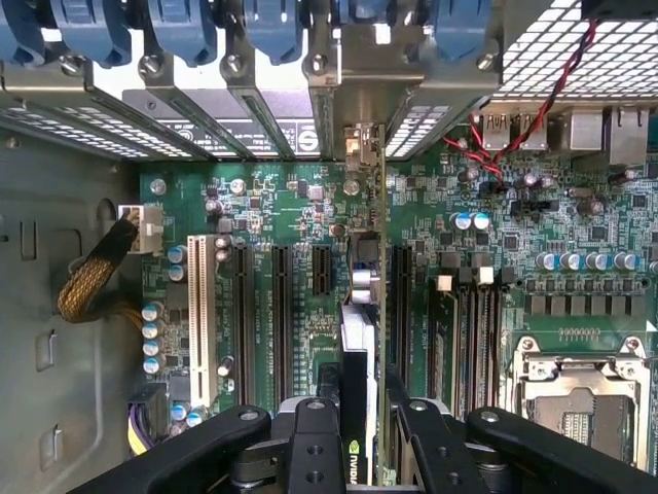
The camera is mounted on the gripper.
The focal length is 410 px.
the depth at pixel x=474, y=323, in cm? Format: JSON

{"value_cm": 20.8}

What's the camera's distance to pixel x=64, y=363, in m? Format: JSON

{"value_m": 0.164}

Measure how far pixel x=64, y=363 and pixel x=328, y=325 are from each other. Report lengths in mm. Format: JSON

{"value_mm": 118}

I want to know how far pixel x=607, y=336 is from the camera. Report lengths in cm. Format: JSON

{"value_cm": 21.1}

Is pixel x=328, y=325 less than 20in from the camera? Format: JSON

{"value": true}

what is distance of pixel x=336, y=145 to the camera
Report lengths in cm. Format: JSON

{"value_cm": 17.5}

